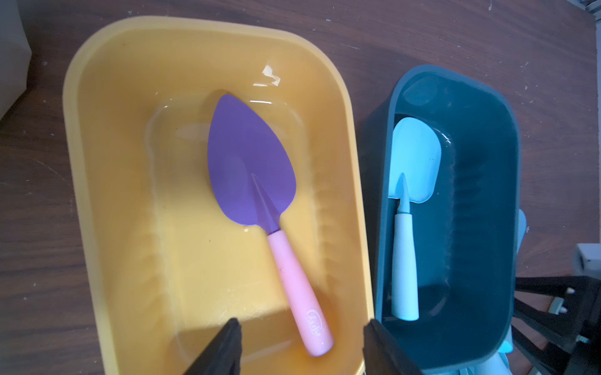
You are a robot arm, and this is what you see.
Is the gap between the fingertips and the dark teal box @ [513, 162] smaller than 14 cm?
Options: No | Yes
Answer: No
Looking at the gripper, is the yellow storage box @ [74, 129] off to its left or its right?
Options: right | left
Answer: left
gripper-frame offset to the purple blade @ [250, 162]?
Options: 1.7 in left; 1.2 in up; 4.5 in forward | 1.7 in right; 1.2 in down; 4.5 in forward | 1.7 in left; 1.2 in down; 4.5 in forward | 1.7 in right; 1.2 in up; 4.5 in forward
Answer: 1.7 in left; 1.2 in up; 4.5 in forward
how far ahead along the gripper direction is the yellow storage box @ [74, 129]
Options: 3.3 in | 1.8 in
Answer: 1.8 in
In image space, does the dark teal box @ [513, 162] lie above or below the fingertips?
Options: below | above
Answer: above
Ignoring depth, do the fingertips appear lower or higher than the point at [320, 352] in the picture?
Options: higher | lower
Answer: higher
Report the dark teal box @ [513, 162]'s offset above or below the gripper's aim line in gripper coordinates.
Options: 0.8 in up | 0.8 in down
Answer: 0.8 in up
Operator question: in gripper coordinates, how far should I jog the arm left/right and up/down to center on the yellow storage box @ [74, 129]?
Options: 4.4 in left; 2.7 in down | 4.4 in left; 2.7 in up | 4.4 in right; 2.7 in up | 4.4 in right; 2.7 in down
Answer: 4.4 in left; 2.7 in up
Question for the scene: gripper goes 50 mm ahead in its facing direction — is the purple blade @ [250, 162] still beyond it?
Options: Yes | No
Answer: Yes
